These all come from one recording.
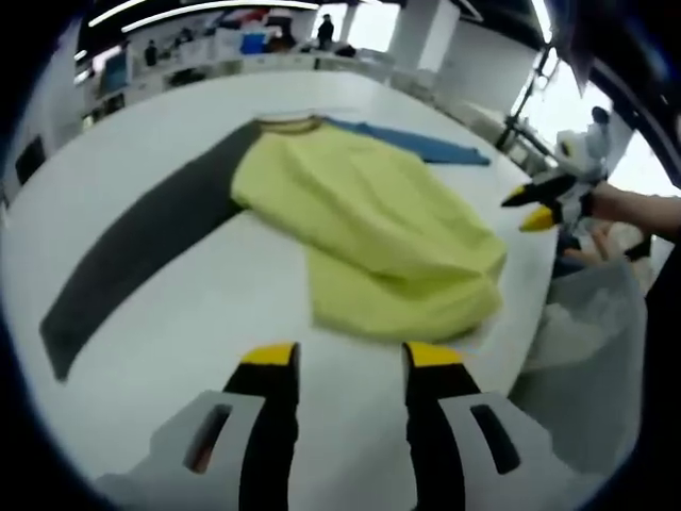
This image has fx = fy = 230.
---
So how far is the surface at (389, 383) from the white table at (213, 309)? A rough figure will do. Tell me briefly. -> Looks like 14 cm.
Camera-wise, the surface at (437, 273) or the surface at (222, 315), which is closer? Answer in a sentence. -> The surface at (222, 315) sits closer.
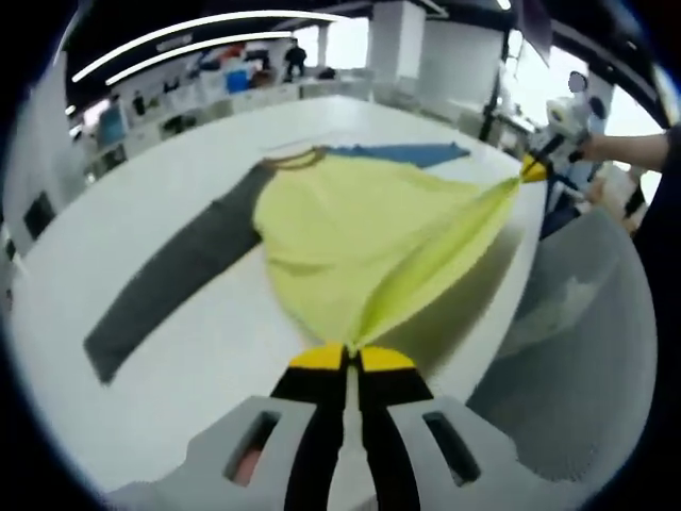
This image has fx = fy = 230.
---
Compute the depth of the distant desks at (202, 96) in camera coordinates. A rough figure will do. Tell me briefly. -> 149 cm or so.
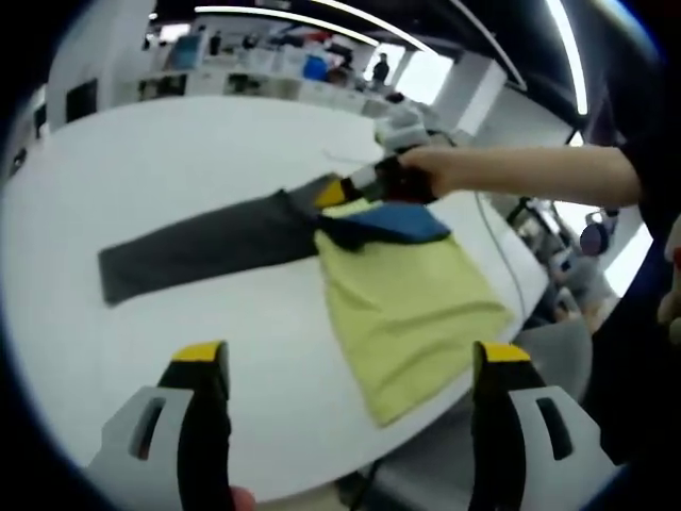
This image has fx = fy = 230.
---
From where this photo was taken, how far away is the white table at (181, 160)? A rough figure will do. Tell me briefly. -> 34 cm, roughly.
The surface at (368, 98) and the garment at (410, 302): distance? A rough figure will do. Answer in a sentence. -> It comes to 265 cm.
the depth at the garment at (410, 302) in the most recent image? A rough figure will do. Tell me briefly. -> Roughly 31 cm from the viewpoint.
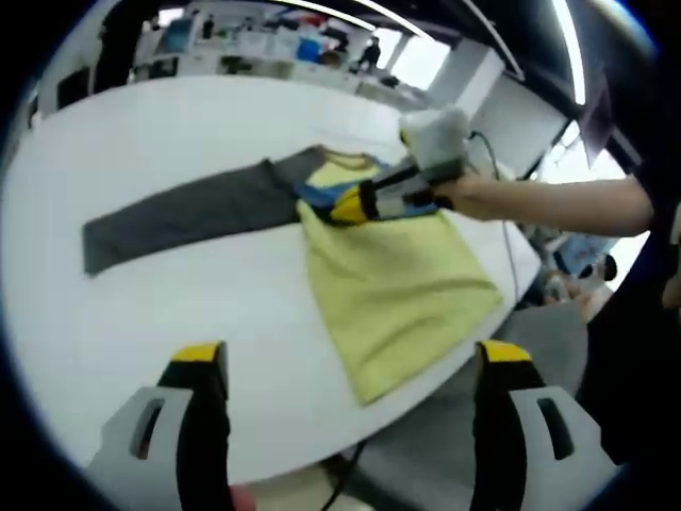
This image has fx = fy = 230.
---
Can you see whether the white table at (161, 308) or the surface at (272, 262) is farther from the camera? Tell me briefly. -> Probably the surface at (272, 262).
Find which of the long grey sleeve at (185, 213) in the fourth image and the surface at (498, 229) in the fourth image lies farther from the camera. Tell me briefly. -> Farther: the surface at (498, 229) in the fourth image
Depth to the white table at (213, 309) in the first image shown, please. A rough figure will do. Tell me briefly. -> About 14 cm from the camera.
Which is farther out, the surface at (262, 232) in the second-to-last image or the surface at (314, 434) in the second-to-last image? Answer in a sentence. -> The surface at (262, 232) in the second-to-last image is deeper.
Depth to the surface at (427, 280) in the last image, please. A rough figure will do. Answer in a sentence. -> The camera is 32 cm from the surface at (427, 280) in the last image.
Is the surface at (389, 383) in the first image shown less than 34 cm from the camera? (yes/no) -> yes
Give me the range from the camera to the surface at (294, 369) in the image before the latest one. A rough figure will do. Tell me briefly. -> About 20 cm from the camera.
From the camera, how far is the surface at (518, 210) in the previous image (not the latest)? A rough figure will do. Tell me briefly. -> About 92 cm.
